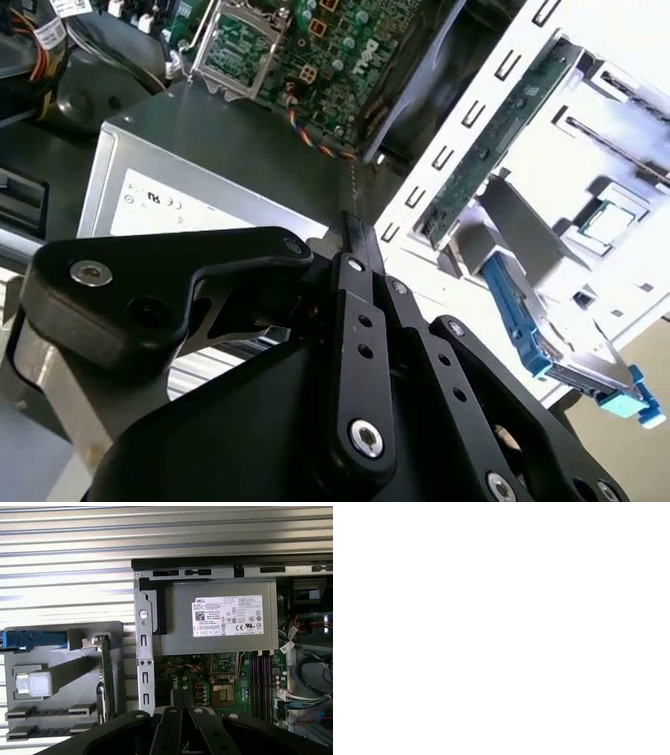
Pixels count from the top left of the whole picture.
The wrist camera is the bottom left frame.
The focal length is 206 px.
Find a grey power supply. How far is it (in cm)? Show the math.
Pixel: (176, 635)
Endpoints: (216, 582), (220, 652)
Apparent span = √((220 - 216)² + (652 - 582)²) = 70 px
Physical span ≈ 7.5 cm
Depth = focal length · physical span / apparent span = 206 · 7.5 / 70 = 22.1 cm
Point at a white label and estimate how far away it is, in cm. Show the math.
Pixel: (228, 617)
Endpoints: (193, 617), (263, 614)
Apparent span = √((263 - 193)² + (617 - 614)²) = 70 px
Physical span ≈ 7.7 cm
Depth = focal length · physical span / apparent span = 206 · 7.7 / 70 = 22.7 cm
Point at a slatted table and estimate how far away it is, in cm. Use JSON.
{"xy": [62, 583], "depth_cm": 37.6}
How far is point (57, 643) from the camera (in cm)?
31.3
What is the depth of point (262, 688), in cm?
36.2
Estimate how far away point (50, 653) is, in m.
0.371
